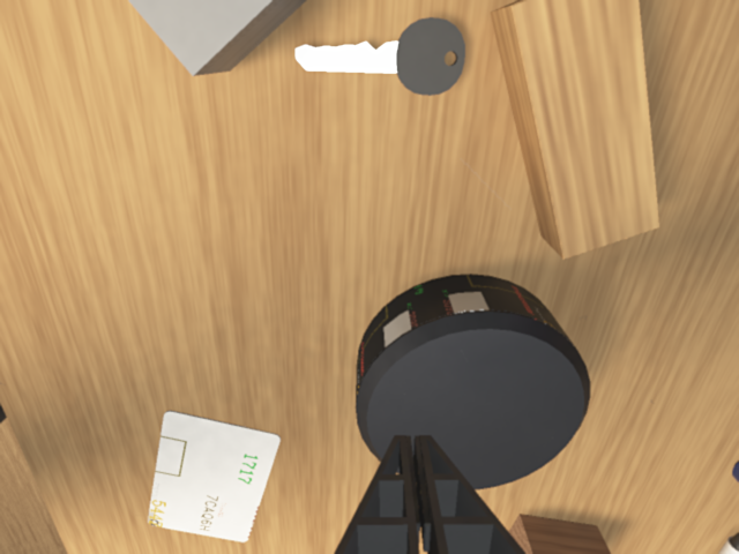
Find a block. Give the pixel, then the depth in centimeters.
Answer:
(581, 118), 12.2 centimeters

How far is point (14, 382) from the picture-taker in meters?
0.190

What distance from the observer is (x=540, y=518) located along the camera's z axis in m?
0.234

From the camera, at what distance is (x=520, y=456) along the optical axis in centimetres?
16.4

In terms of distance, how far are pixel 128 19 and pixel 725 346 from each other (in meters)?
0.253

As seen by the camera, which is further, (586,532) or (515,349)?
(586,532)

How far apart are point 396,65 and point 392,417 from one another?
0.381 ft

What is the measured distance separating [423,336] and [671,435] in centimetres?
15.5

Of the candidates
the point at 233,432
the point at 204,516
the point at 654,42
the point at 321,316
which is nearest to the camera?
the point at 654,42

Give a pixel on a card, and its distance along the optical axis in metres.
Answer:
(210,476), 0.218 metres

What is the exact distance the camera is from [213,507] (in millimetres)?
229

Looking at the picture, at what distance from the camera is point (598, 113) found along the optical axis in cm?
12.2

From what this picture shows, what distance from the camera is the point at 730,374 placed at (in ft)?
0.631

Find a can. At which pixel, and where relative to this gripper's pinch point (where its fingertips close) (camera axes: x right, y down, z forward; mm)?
(471, 377), offset (22, -14, 23)

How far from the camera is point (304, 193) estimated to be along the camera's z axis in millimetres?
153

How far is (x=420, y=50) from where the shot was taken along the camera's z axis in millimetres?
130

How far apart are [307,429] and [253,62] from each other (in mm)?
155

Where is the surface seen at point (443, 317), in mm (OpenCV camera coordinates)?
(24, 13, 140)

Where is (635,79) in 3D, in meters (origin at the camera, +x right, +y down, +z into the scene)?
(0.072, -0.054, 0.118)

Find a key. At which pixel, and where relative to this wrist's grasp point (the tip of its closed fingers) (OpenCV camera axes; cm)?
[400, 57], offset (-0.3, -11.4, 0.7)

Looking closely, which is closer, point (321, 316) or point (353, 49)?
point (353, 49)
